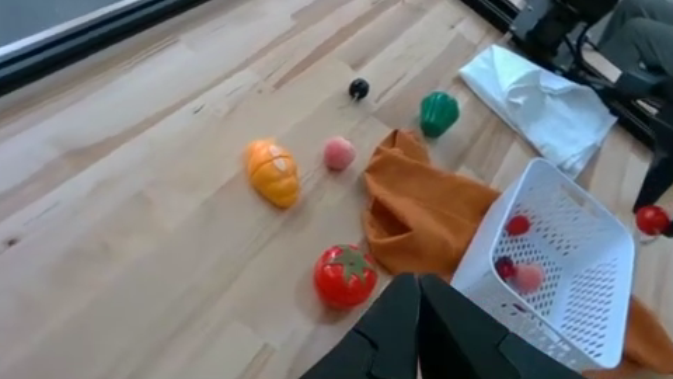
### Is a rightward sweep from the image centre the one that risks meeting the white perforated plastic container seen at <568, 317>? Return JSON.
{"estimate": "yes"}

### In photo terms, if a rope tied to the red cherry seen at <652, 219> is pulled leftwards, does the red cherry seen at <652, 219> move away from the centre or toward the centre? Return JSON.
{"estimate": "toward the centre"}

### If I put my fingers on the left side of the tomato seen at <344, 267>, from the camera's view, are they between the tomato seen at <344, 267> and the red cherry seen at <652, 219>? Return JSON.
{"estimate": "no"}

